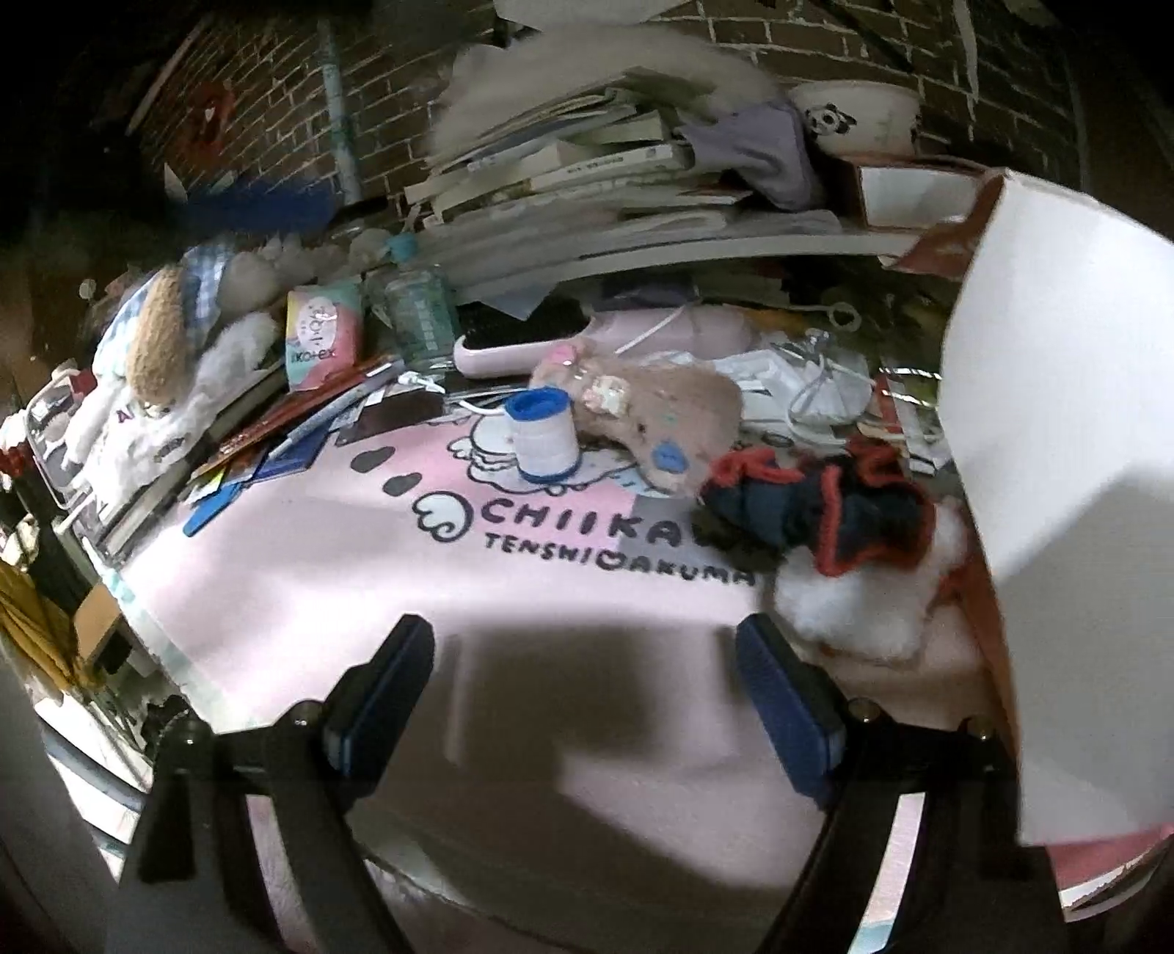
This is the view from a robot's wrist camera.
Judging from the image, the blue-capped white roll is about 4.4 centimetres long.
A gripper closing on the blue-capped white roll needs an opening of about 2.8 centimetres.
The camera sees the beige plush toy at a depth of 18.1 centimetres.
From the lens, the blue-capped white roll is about 18.7 centimetres away.
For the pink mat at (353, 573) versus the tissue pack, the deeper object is the tissue pack.
